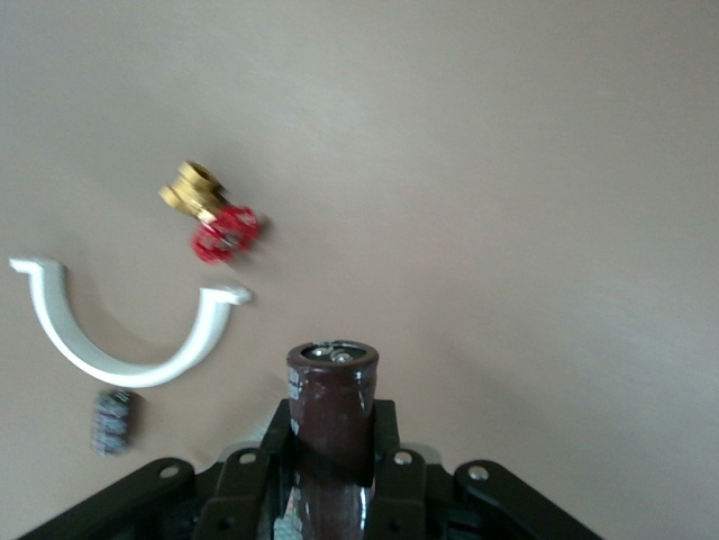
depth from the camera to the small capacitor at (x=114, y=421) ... 36.0 cm
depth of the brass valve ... 31.8 cm
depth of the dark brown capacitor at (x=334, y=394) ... 13.2 cm
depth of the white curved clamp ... 36.0 cm
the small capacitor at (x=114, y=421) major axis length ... 5.4 cm
